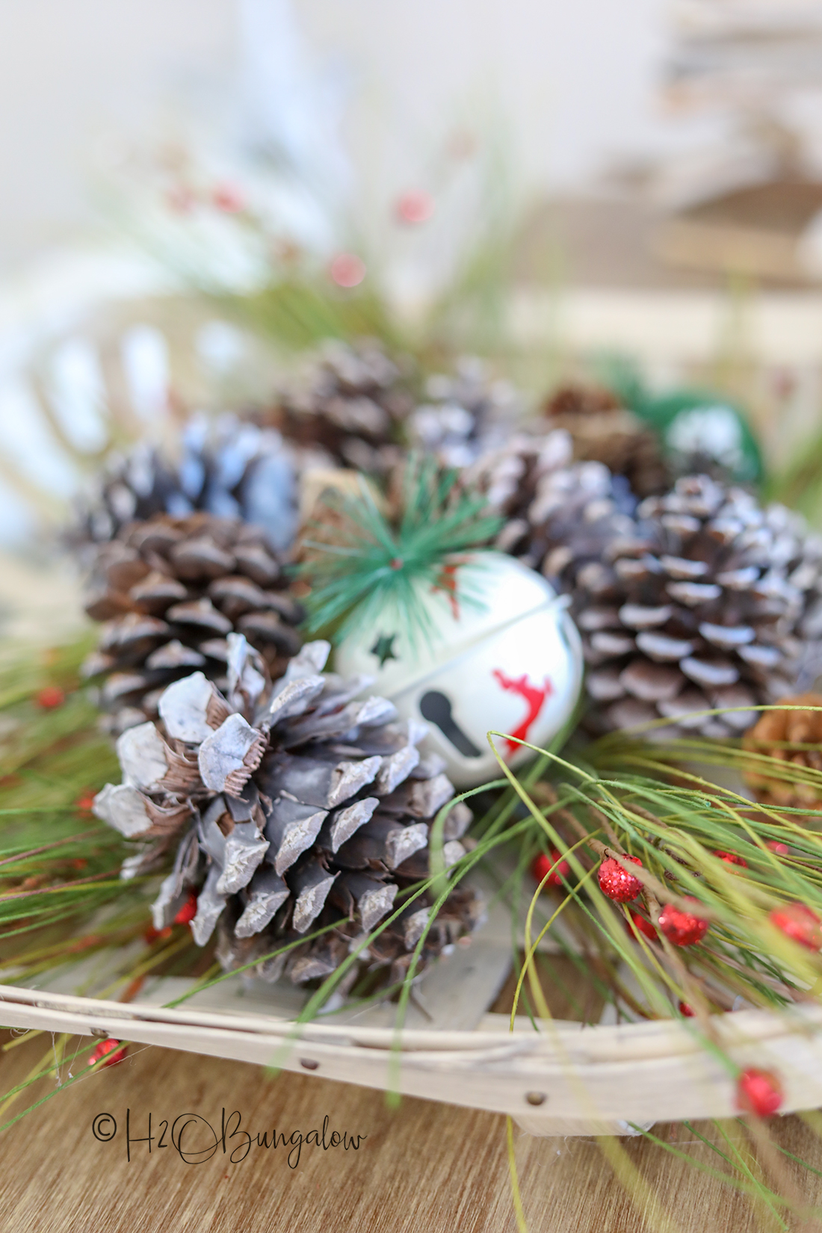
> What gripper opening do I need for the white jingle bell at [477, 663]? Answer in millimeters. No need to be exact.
roughly 57 mm
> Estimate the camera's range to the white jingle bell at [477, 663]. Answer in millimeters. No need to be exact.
roughly 303 mm
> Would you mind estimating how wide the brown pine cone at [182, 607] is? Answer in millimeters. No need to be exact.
roughly 57 mm
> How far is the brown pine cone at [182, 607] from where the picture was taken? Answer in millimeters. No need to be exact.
roughly 328 mm
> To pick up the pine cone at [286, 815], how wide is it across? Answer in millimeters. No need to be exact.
roughly 82 mm
